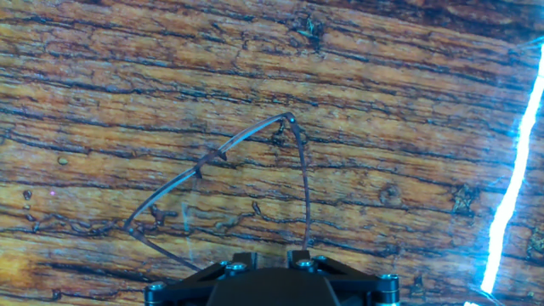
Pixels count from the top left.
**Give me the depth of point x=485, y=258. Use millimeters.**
Roughly 308 millimeters.

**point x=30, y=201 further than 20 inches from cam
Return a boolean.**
False

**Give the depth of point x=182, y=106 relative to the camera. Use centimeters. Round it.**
It's 27 centimeters away.

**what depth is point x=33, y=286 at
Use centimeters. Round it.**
27 centimeters, roughly.

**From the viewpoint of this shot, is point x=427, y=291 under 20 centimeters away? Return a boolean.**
False

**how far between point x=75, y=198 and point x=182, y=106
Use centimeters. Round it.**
They're about 10 centimeters apart.

